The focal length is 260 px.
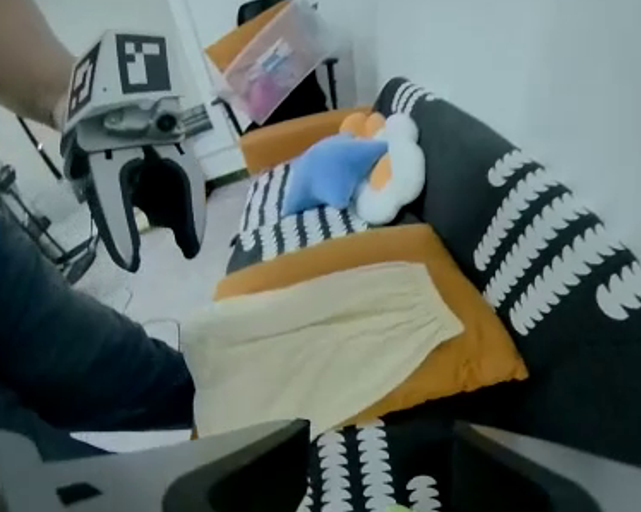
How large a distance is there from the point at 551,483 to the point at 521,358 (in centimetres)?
34.6

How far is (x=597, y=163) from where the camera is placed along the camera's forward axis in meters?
0.203

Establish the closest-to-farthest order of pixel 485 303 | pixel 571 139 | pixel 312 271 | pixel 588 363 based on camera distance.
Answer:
1. pixel 588 363
2. pixel 571 139
3. pixel 485 303
4. pixel 312 271

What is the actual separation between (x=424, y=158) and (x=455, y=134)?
0.377ft

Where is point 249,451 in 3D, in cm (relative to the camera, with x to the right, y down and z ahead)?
(-2.2, 5.2, 6.0)

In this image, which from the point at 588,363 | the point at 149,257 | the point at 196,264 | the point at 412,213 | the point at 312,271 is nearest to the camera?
the point at 588,363

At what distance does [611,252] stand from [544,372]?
0.174 meters

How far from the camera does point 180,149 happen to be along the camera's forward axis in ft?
0.836

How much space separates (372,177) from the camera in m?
0.742

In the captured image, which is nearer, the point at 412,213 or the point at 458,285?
the point at 458,285

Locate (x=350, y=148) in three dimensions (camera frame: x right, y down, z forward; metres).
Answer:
(0.077, -0.313, 0.736)

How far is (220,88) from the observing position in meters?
1.222

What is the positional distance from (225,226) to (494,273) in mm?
1565

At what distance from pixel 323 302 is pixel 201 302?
42.25 inches

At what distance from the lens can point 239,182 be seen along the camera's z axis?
78.78 inches

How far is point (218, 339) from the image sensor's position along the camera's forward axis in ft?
1.220

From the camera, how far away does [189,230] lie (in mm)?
245

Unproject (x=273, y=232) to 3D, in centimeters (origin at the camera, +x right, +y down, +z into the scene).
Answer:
(-13.6, -7.0, 76.8)

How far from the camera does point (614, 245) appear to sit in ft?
0.572

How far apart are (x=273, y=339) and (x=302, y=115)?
1.419 meters

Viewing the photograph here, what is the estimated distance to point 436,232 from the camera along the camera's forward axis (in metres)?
0.552

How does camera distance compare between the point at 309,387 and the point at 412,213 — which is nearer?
the point at 309,387
